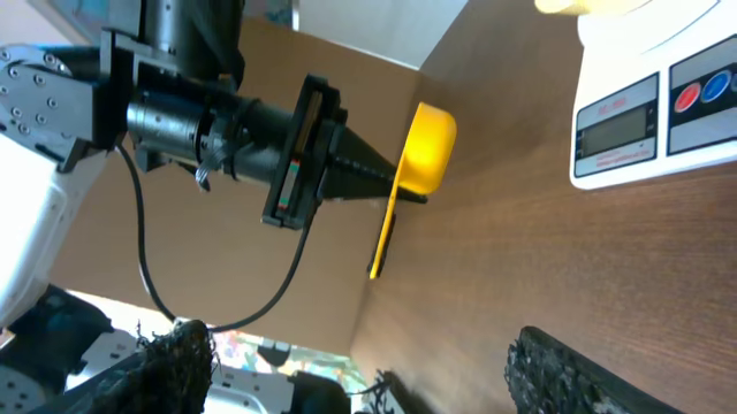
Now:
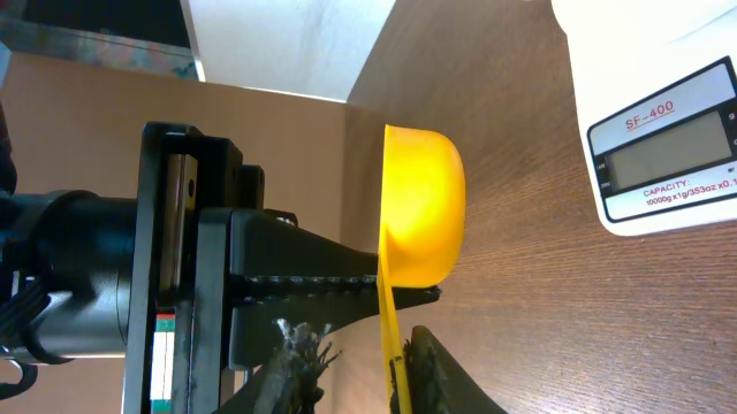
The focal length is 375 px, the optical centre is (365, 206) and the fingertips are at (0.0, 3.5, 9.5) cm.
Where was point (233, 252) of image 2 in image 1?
[332, 143]
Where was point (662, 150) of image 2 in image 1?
[613, 130]
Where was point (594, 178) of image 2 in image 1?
[574, 146]
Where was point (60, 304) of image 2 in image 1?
[248, 147]
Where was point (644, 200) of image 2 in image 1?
[595, 163]
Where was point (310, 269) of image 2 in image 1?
[364, 162]
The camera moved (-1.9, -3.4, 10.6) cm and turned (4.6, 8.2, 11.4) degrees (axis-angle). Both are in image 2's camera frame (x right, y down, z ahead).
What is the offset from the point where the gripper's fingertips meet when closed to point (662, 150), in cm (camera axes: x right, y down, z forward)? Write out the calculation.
Match in image 1: (613, 130)
Lens distortion: small
Corrected for the turn = (613, 130) rotated by (-4.6, -8.2, -11.4) degrees = (524, 127)
Shift in x = 524 − 662 = -138 px
Pixels from centre = 524 − 365 = 159 px
Depth = (focal length × move right − pixels from centre × move ahead) ÷ shift = (375 × (-1.9) − 159 × 10.6) ÷ (-138) = (-712.5 − 1685.4) ÷ (-138) = -2397.9 ÷ (-138) = 17.4 cm
Right of the camera ≈ 14.0 cm
Down from the camera ≈ -2.6 cm
Offset = (right, down, depth) − fingertips = (14.0, -2.6, 17.4) − (0.0, 3.5, 9.5) = (14.0, -6.1, 7.9) cm
Between the fingers? no
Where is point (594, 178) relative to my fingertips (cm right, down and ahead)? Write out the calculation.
Match in image 1: (574, 146)
Lens distortion: small
Corrected for the turn = (574, 146) rotated by (-4.6, -8.2, -11.4) degrees = (495, 147)
Shift in x = 495 − 594 = -99 px
Pixels from centre = 495 − 365 = 130 px
Depth = (focal length × move right − pixels from centre × move ahead) ÷ shift = (375 × (-1.9) − 130 × 10.6) ÷ (-99) = (-712.5 − 1378) ÷ (-99) = -2090.5 ÷ (-99) = 21.1 cm
Right of the camera = (x − centre x) × depth ÷ focal length = (594 − 365) × 21.1 ÷ 375 = 12.9 cm
Down from the camera = (y − centre y) × depth ÷ focal length = (178 − 206) × 21.1 ÷ 375 = -1.6 cm
Offset = (right, down, depth) − fingertips = (12.9, -1.6, 21.1) − (0.0, 3.5, 9.5) = (12.9, -5.1, 11.6) cm
Between the fingers? no
